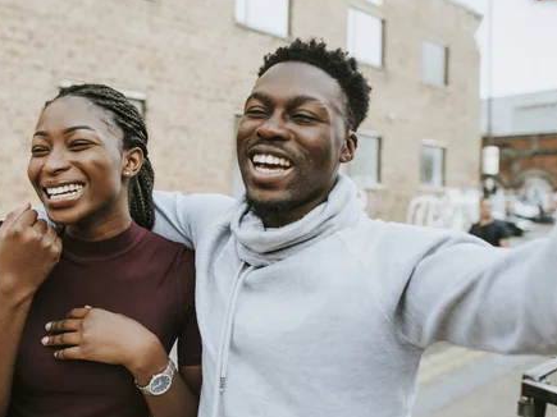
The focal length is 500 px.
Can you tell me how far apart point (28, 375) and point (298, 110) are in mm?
1115

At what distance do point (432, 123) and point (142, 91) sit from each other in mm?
9444

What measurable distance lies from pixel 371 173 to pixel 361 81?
461 inches

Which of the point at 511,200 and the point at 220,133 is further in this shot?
the point at 511,200

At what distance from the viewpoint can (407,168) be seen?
13.9m

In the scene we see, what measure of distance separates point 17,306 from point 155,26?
8.01m

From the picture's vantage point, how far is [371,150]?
13.1 metres

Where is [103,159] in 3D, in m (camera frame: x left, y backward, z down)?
(0.56, -1.58, -0.16)

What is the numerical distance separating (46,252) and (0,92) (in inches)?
259

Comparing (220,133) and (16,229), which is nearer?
(16,229)

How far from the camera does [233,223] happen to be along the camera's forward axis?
4.97 ft

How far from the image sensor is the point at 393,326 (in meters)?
1.20

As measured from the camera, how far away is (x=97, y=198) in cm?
159

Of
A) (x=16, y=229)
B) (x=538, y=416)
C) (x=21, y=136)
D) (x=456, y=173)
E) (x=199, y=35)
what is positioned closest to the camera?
(x=16, y=229)

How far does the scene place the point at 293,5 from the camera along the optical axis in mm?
10853

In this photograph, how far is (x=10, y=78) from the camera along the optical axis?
22.8 feet

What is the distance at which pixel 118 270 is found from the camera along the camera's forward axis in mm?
1626

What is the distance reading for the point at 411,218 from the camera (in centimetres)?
1402

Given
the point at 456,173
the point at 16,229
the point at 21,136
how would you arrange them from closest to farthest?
the point at 16,229, the point at 21,136, the point at 456,173

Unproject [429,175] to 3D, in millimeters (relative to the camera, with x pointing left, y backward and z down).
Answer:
(-4469, -15092, -979)

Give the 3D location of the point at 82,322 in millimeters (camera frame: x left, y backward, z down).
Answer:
(571, -1447, 333)

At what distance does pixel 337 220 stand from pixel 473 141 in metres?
16.6

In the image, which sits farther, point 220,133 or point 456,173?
point 456,173
